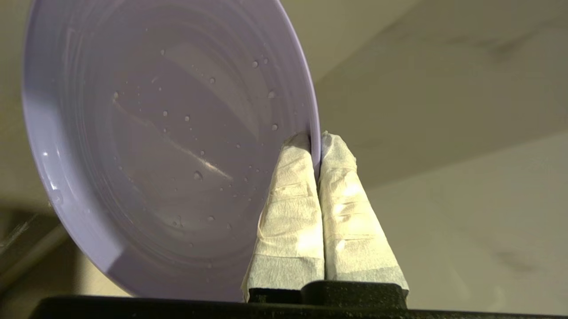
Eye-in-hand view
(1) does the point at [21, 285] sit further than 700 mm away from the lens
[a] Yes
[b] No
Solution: b
